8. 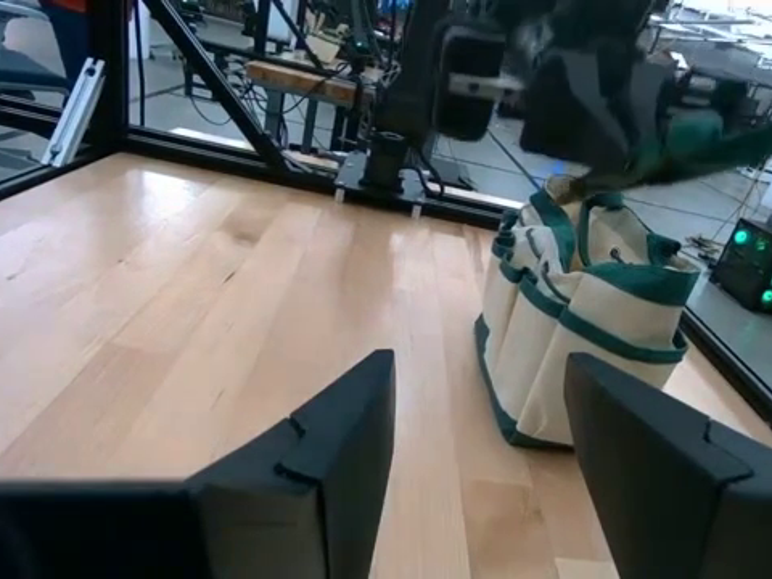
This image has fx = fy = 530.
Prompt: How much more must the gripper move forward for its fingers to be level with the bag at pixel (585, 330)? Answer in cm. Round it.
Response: 18 cm

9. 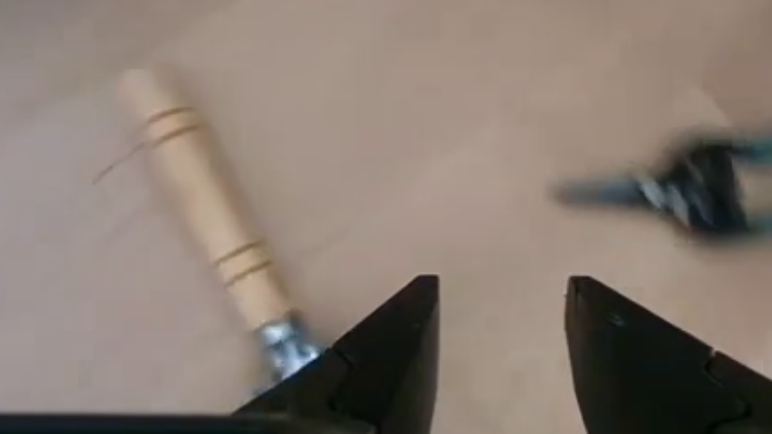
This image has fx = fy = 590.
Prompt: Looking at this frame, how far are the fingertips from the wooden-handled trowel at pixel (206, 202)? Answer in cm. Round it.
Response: 13 cm

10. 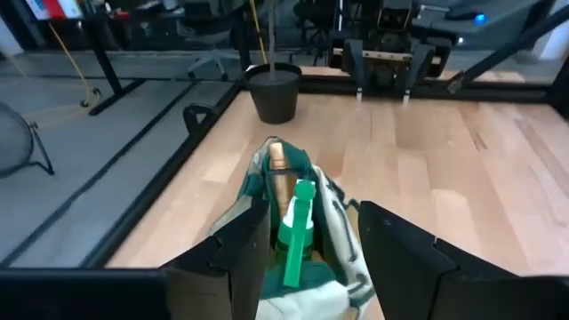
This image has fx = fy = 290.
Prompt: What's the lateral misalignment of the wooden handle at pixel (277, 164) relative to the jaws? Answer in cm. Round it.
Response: 2 cm to the left

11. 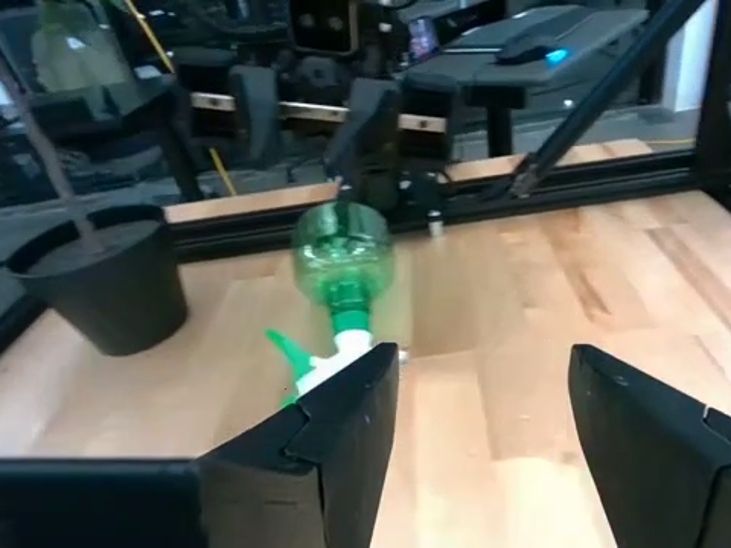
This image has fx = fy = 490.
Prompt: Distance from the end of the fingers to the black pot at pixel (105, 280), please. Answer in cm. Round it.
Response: 38 cm

